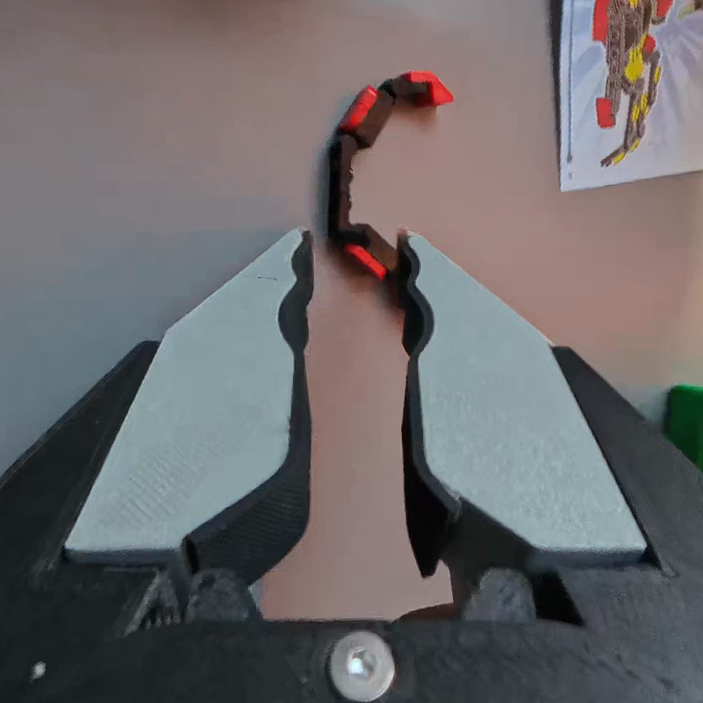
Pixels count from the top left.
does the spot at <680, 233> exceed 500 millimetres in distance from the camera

no

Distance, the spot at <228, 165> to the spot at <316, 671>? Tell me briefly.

My estimate is 125 millimetres.

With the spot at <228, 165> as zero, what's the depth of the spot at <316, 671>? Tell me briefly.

Just about -91 millimetres.

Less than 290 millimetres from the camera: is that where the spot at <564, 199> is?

yes

